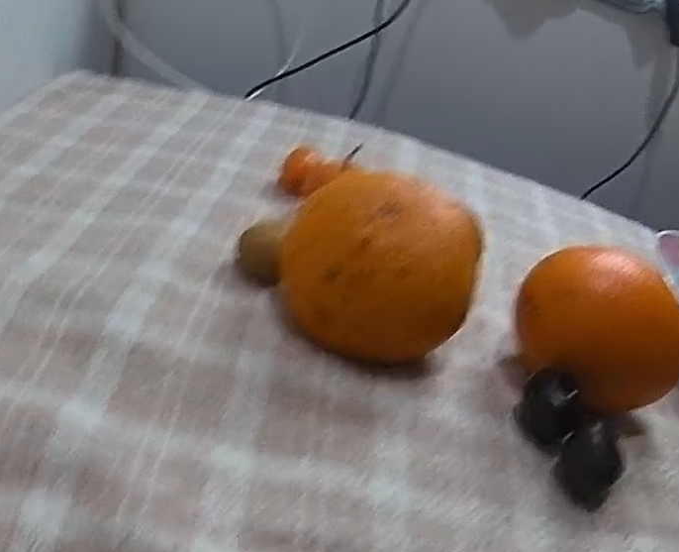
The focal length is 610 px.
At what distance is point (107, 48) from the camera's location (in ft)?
1.702

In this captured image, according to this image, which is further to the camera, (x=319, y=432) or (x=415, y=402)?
(x=415, y=402)

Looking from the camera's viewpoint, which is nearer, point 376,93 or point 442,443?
point 442,443

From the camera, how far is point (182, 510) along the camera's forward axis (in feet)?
0.512

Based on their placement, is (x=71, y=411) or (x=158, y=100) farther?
(x=158, y=100)

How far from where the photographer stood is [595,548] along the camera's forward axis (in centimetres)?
17.7

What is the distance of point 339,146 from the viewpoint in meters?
0.395

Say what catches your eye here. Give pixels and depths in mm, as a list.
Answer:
- small brown fruit (260, 249): 250 mm
- big orange (378, 265): 207 mm

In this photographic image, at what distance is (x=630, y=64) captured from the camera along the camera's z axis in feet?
1.716

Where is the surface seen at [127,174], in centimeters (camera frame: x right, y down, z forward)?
(-11.2, -5.9, 31.4)

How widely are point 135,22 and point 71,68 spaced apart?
0.385 ft

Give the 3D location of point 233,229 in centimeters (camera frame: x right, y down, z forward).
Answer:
(-5.0, -2.3, 28.7)

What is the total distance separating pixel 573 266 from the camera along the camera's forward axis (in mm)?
222

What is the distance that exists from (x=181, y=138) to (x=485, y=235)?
0.622 feet

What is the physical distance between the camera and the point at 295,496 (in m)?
0.169

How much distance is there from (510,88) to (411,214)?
15.70 inches

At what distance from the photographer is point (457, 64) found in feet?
1.800

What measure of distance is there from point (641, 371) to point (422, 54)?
0.416m
